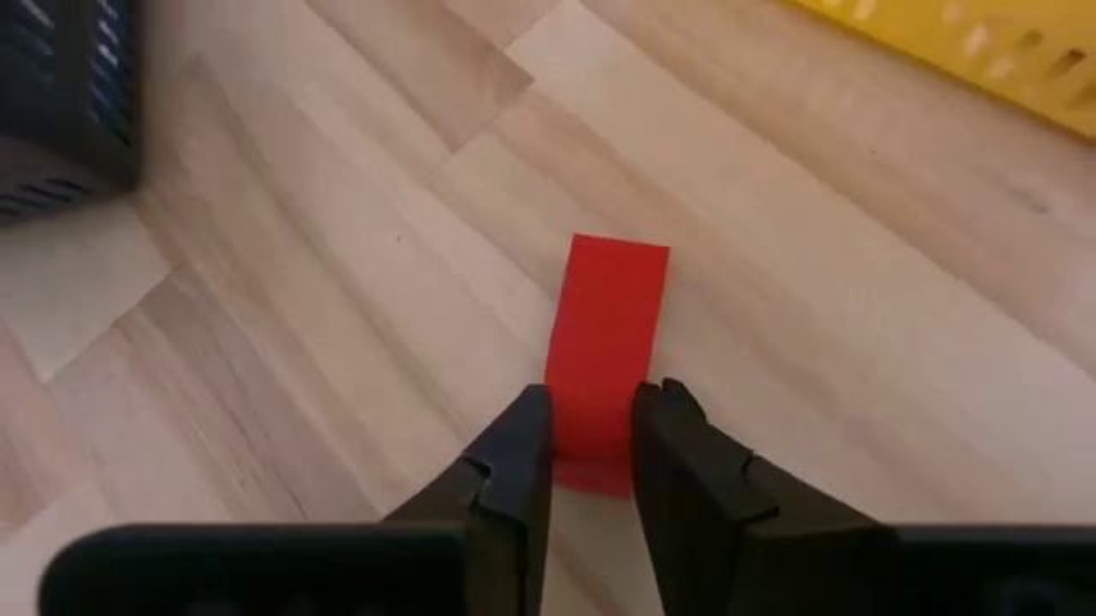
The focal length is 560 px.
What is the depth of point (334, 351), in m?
0.122
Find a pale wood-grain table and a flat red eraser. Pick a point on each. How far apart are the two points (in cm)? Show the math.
Pale wood-grain table: at (345, 308), depth ~ 12.4 cm
Flat red eraser: at (603, 361), depth ~ 10.8 cm
Gap in the image plane ~ 5.7 cm
Depth gap = 12.4 - 10.8 = 1.6 cm
Straight-line distance = sqrt(gap in the image plane**2 + depth gap**2) = sqrt(5.7**2 + 1.6**2) = 5.9 cm
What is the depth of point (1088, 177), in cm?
10.9
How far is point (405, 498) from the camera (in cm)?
11.1
